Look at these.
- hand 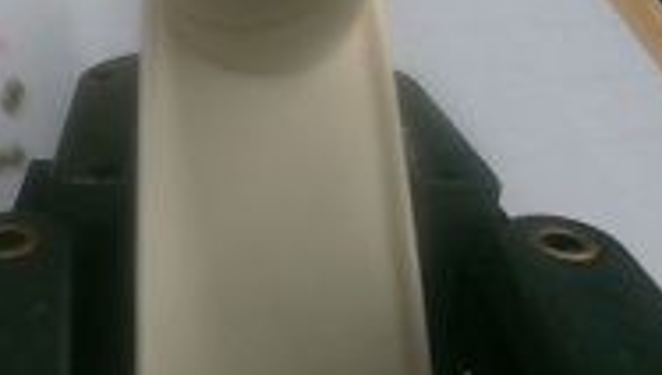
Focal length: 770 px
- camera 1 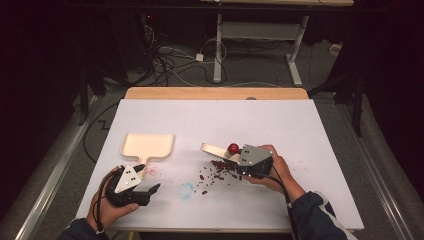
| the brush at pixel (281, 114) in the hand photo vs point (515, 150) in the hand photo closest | brush at pixel (281, 114) in the hand photo |
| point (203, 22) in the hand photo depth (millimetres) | 87 |
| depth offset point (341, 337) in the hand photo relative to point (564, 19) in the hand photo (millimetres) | -291 |
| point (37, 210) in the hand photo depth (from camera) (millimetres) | 80 |
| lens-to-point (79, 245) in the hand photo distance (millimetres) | 77 |
